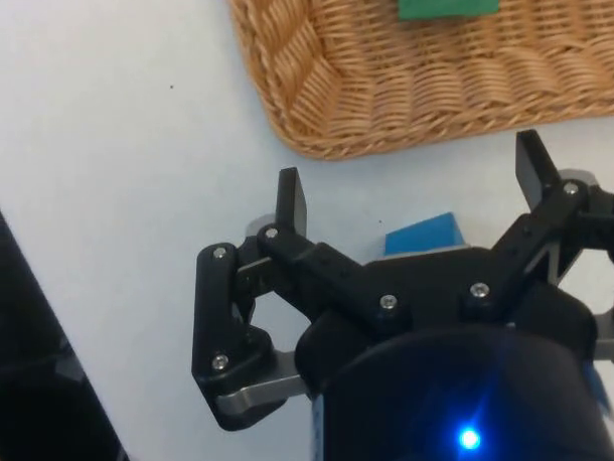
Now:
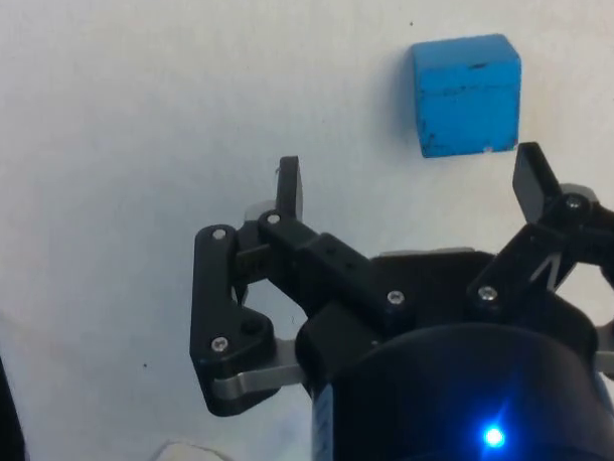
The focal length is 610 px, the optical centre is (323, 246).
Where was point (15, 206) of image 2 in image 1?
[141, 407]
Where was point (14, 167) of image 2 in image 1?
[134, 380]
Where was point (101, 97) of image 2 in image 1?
[179, 320]
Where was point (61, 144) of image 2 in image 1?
[161, 357]
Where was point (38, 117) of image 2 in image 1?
[142, 343]
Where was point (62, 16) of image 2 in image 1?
[141, 275]
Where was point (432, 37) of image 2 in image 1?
[398, 226]
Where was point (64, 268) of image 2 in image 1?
[186, 445]
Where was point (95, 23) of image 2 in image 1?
[162, 274]
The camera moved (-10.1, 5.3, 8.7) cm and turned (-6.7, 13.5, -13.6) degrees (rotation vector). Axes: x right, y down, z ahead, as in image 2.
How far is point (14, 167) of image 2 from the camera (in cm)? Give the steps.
Match in image 1: (134, 380)
Lens distortion: small
With the camera's turn undone = (134, 380) rotated by (6.7, -13.5, 13.6) degrees = (-55, 247)
Parallax in y = 247 - 167 = 80 px
Pixels from centre = 247 - 246 = 1 px
Depth = (focal length * move down - pixels from centre * move ahead) / parallax = (610 * 5.3 - 1 * 8.7) / 80 = (3233 - 8.7) / 80 = 3224.3 / 80 = 40.3 cm
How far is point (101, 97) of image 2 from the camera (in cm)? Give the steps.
Match in image 1: (179, 320)
Lens distortion: small
With the camera's turn undone = (179, 320) rotated by (6.7, -13.5, 13.6) degrees = (11, 195)
Parallax in y = 195 - 97 = 98 px
Pixels from centre = 195 - 246 = -51 px
Depth = (focal length * move down - pixels from centre * move ahead) / parallax = (610 * 5.3 - (-51) * 8.7) / 98 = (3233 - (-443.7)) / 98 = 3676.7 / 98 = 37.5 cm
